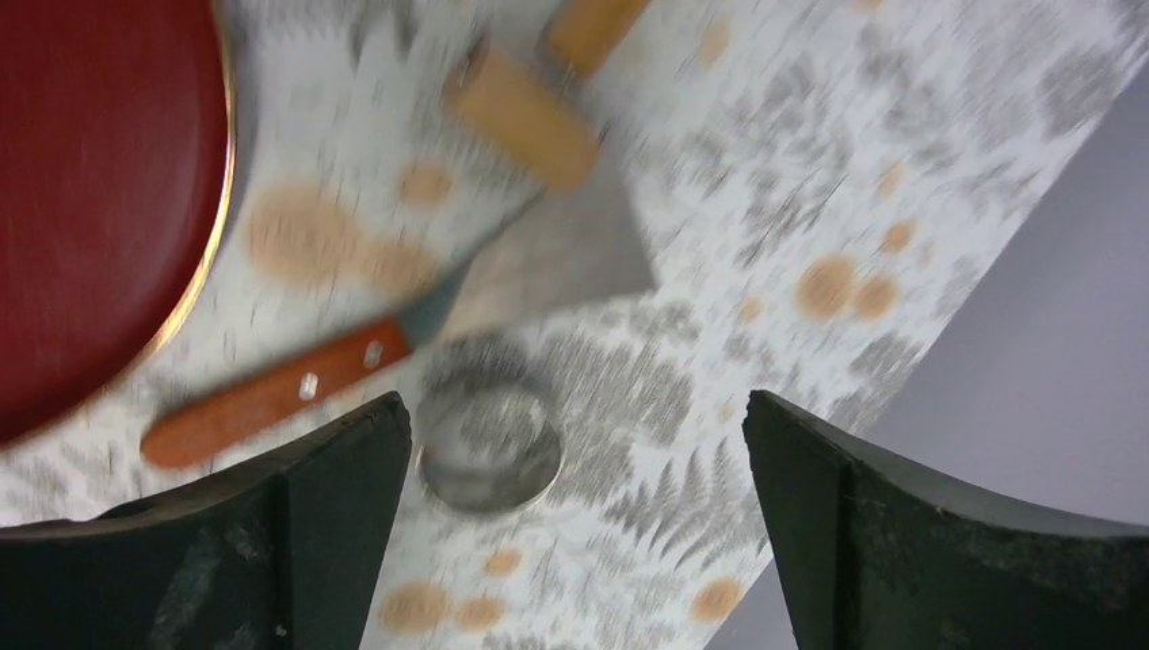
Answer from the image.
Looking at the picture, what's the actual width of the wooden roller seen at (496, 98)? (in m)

0.03 meters

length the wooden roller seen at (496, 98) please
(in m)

0.06 meters

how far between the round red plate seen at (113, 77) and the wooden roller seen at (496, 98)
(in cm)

13 centimeters

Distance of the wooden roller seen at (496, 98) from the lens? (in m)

0.21 meters

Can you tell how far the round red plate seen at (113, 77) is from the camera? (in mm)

200 millimeters

